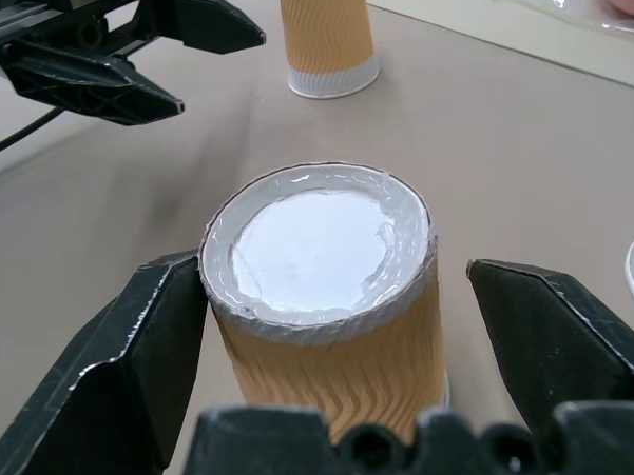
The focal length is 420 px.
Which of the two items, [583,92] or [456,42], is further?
[456,42]

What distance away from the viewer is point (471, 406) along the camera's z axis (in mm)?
144

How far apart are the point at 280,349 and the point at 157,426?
2.4 centimetres

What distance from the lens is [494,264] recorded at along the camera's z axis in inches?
3.74

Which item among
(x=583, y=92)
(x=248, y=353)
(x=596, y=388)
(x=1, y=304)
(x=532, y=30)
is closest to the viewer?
(x=596, y=388)

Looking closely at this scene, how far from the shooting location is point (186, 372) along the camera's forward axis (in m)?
0.081

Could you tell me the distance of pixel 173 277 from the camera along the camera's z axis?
0.079 meters

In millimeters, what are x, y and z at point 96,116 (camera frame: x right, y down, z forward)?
(-89, -49, 167)

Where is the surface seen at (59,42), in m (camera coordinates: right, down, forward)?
(-0.109, -0.083, 0.175)

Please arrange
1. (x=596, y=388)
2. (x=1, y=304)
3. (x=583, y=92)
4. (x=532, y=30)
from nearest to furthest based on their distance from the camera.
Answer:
(x=596, y=388) → (x=1, y=304) → (x=583, y=92) → (x=532, y=30)

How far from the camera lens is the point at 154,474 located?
0.068 meters

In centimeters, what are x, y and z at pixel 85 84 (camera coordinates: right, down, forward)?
(-8.5, -5.7, 15.3)

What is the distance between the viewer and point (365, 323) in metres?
0.077

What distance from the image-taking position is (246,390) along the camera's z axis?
0.313 ft

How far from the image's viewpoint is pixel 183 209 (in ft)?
0.818

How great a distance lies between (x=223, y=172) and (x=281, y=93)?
0.104 meters

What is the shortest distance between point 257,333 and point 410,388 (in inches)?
1.49

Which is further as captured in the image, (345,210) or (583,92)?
(583,92)

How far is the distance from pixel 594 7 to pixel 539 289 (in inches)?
15.21

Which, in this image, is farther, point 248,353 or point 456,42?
point 456,42

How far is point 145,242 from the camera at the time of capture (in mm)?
232

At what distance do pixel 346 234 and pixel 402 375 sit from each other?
0.032m

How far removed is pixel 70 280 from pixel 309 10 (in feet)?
0.748
